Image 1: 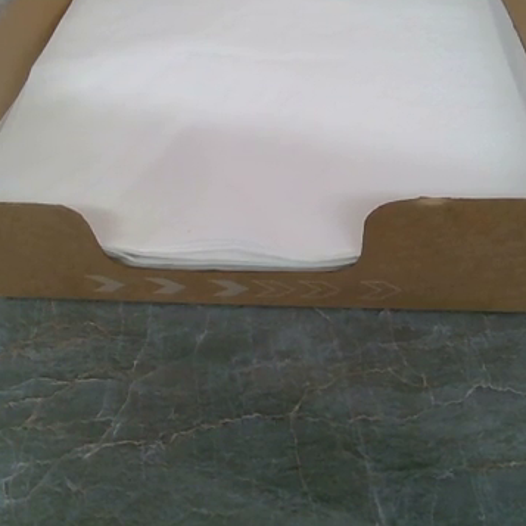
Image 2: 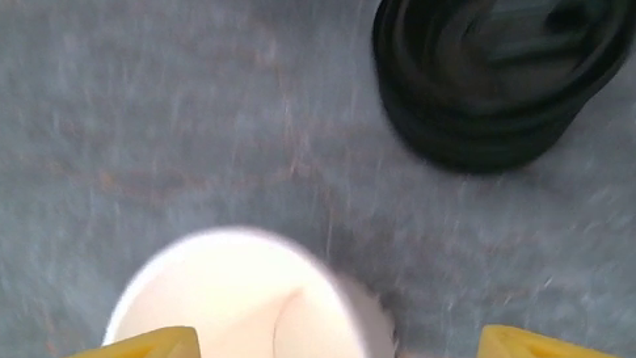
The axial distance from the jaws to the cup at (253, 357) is 4 inches.
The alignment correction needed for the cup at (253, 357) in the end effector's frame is 2 inches to the left and 5 inches down.
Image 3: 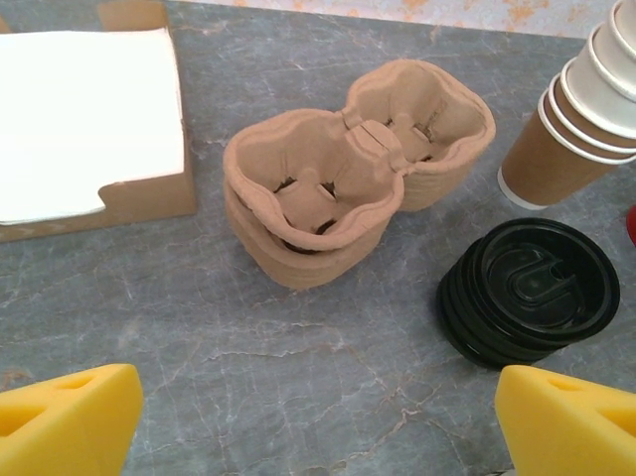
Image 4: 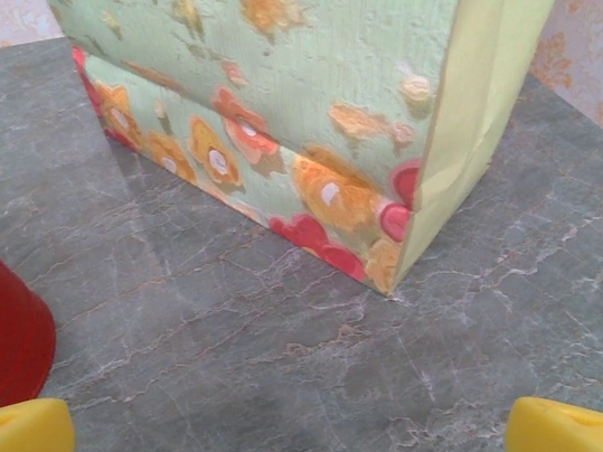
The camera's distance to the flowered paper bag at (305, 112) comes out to 6 inches.
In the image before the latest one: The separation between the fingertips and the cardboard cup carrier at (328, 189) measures 8 inches.
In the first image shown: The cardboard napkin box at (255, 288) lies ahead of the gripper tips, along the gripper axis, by 4 inches.
